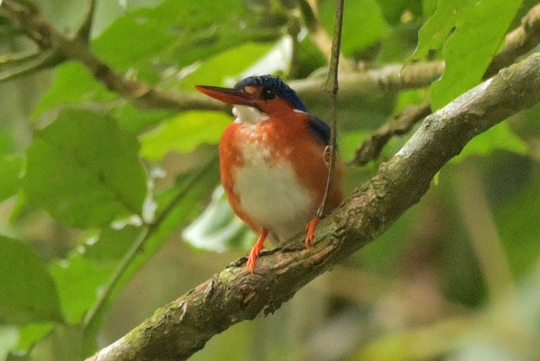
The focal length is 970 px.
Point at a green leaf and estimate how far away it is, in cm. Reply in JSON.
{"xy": [85, 170], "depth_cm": 39.1}
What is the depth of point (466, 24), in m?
0.310
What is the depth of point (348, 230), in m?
0.313
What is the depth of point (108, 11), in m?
0.462
